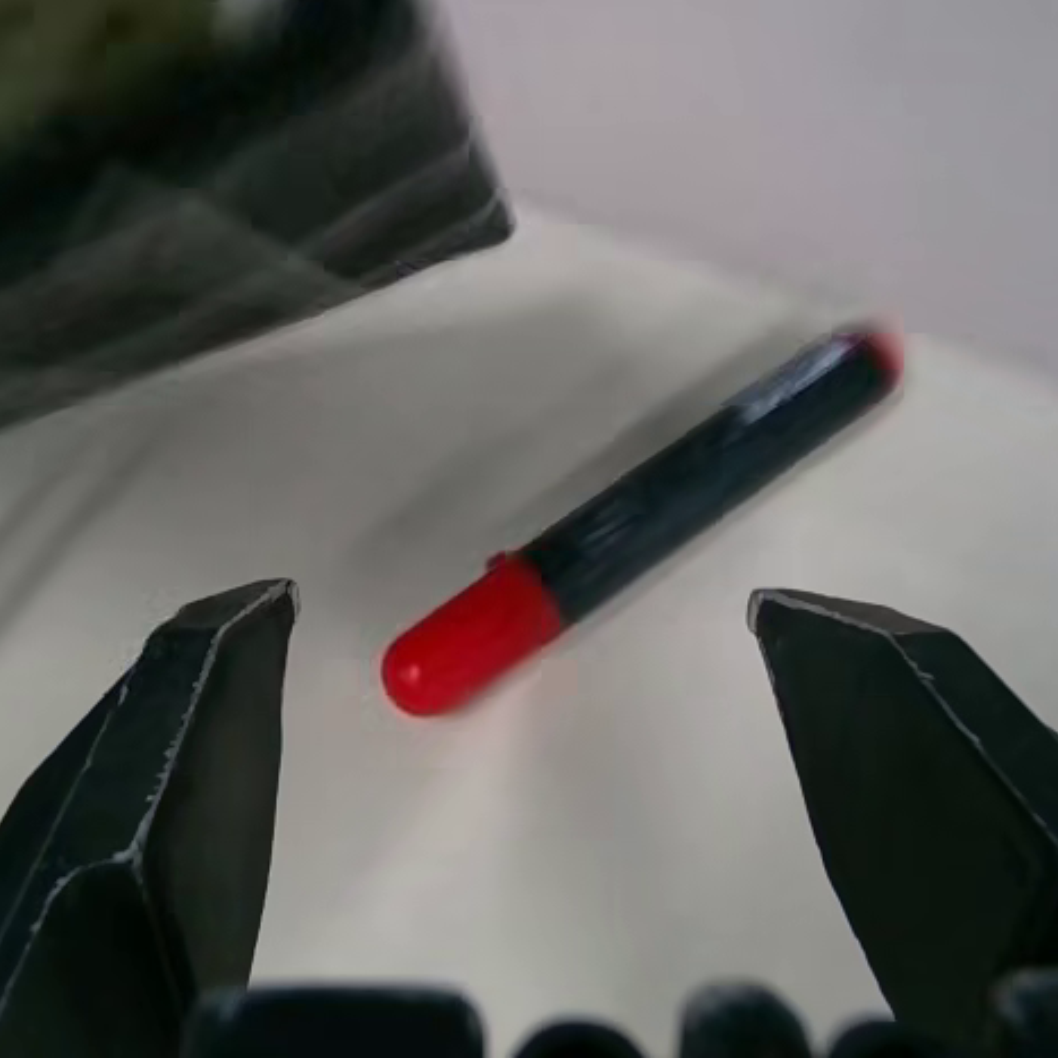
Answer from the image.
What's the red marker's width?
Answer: 2.1 centimeters
